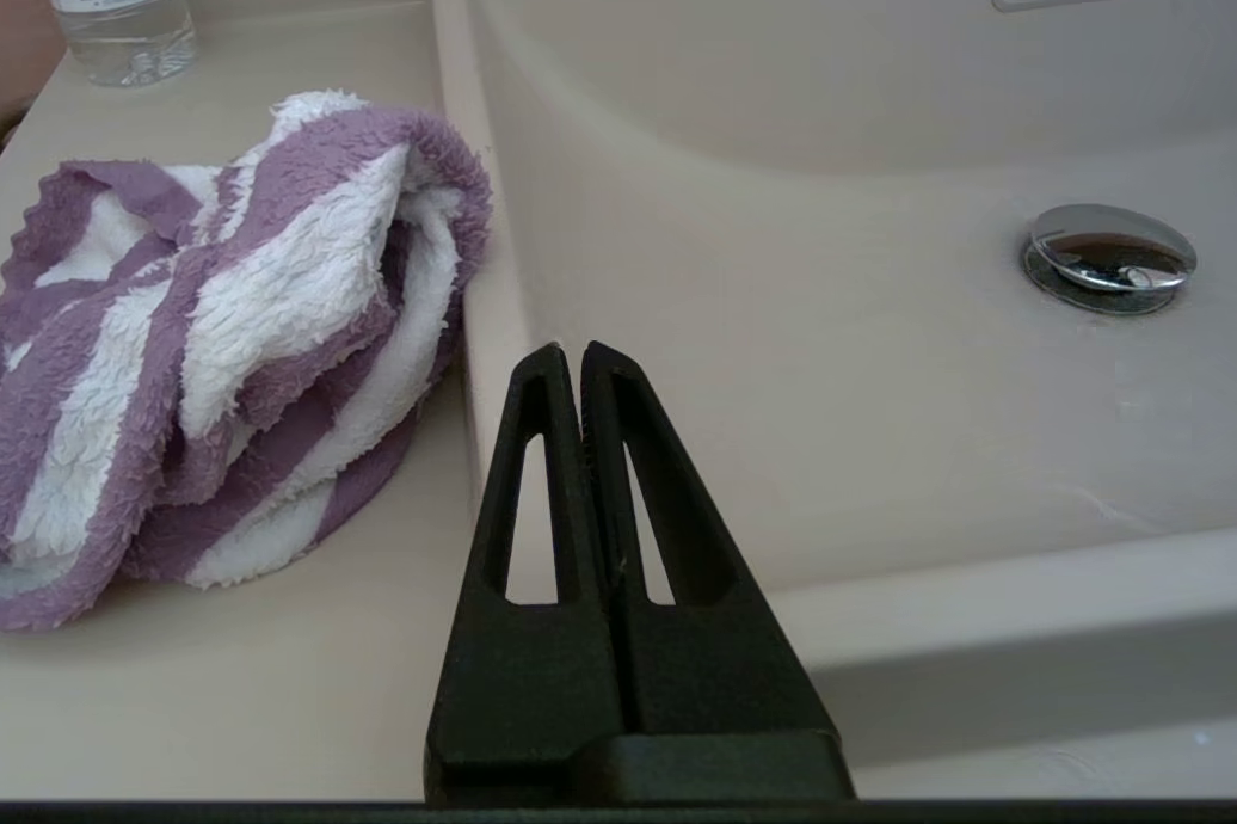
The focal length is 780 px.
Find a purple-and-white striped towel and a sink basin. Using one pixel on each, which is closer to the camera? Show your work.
Purple-and-white striped towel: at (219, 346), depth ≈ 15.2 cm
Sink basin: at (814, 358), depth ≈ 32.0 cm
Depths: 15.2 < 32.0
Closer: purple-and-white striped towel
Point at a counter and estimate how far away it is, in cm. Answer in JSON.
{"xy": [98, 703], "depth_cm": 19.3}
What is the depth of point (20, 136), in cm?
39.7
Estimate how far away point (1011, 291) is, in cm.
34.7
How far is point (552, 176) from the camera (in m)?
0.374
